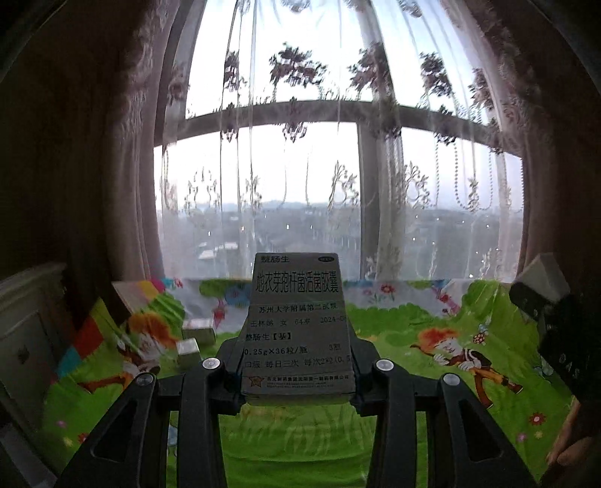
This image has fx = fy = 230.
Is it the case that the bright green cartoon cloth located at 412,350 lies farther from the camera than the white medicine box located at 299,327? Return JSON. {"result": true}
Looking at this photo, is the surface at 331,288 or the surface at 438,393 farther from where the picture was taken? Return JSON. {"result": "surface at 331,288"}
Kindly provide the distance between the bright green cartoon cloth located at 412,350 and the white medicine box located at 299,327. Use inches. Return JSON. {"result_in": 15.5}
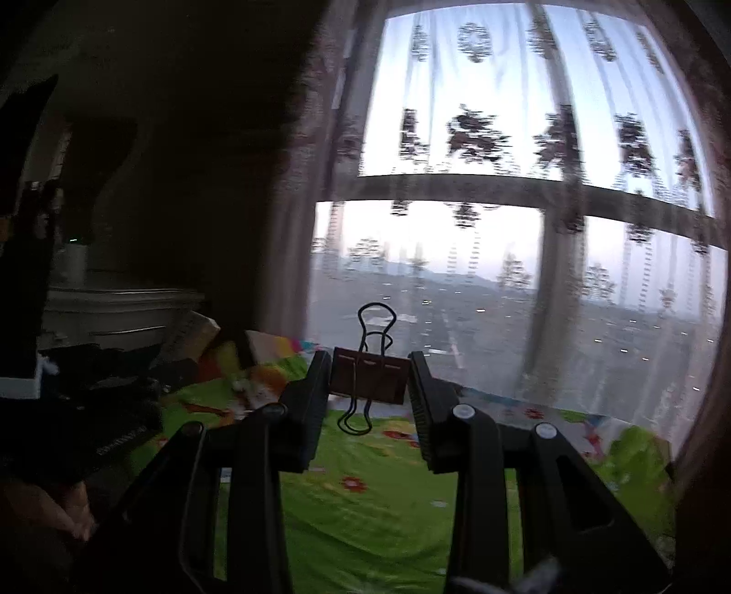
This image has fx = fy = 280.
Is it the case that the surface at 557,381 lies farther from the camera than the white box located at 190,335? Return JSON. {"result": true}
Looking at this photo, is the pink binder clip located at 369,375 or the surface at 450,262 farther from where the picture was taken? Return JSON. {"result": "surface at 450,262"}
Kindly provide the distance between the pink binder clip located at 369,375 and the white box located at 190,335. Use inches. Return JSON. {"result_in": 5.8}
